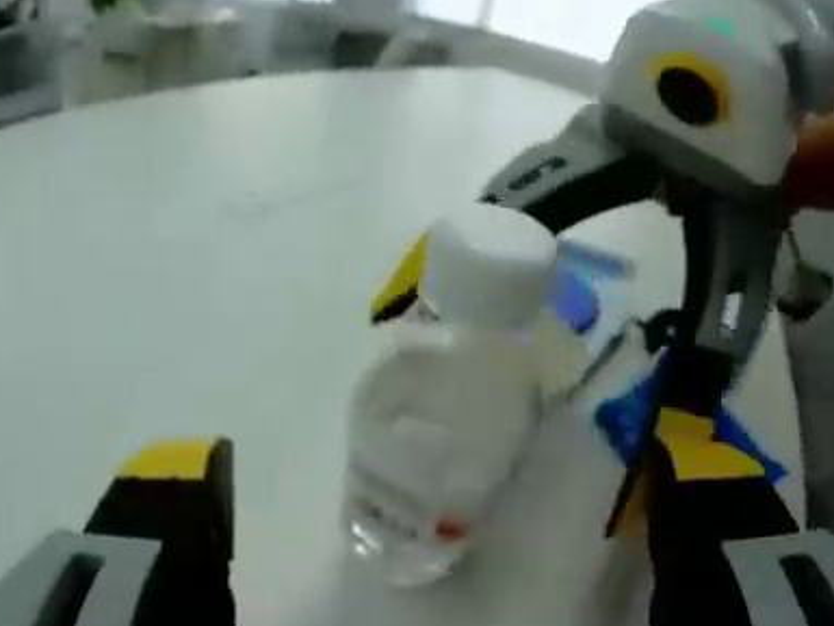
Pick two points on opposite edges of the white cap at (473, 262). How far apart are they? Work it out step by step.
Real span: about 2.9 cm
Endpoints: (427, 256), (553, 274)
Span in the image = sqrt((553 - 427)^2 + (274 - 256)^2) = 127 px
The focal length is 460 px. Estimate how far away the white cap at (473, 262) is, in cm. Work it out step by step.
Depth = focal length * real span / span in the image = 460 * 2.9 / 127 = 10.5 cm
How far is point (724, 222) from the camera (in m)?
0.143
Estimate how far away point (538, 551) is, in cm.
19.8
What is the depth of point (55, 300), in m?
0.269
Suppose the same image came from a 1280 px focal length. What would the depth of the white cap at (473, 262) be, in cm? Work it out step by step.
Depth = focal length * real span / span in the image = 1280 * 2.9 / 127 = 29.2 cm
